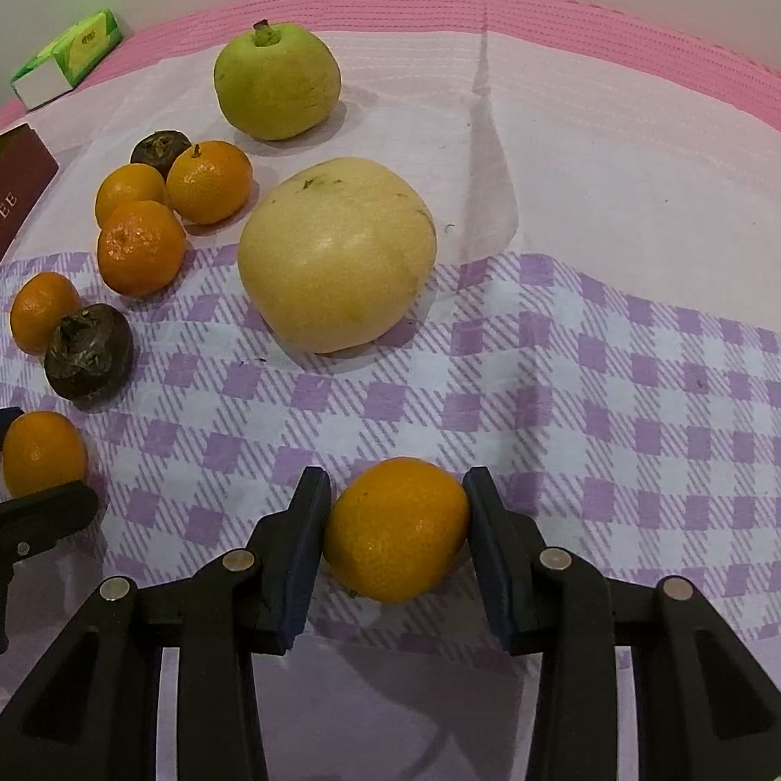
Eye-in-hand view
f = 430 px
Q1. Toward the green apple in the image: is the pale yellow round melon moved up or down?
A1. up

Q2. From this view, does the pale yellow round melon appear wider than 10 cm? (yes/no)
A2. No

